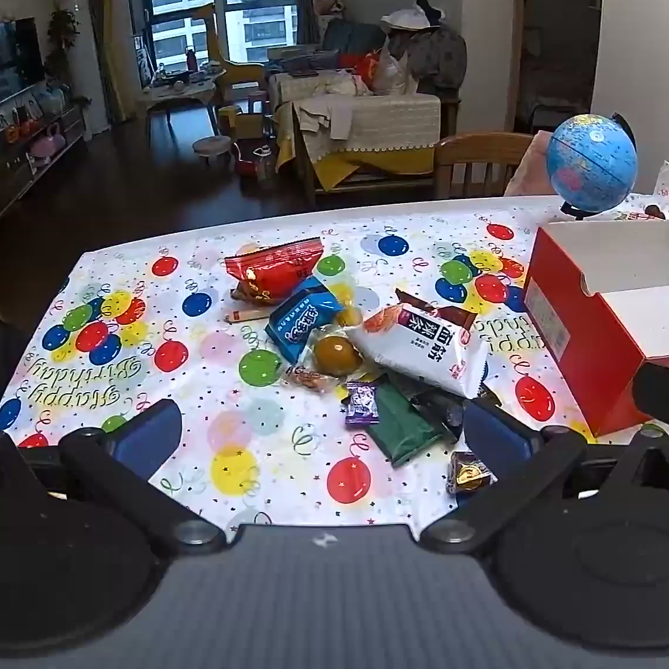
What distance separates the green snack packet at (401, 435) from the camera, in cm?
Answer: Approximately 35.5 cm.
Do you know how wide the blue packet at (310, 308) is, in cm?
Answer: Approximately 4.3 cm.
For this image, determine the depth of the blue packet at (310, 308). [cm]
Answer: Approximately 43.3 cm.
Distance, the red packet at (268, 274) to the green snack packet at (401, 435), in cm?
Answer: Approximately 21.7 cm.
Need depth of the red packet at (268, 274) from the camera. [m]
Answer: Approximately 0.463 m.
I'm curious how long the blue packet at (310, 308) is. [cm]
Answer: Approximately 7.8 cm.
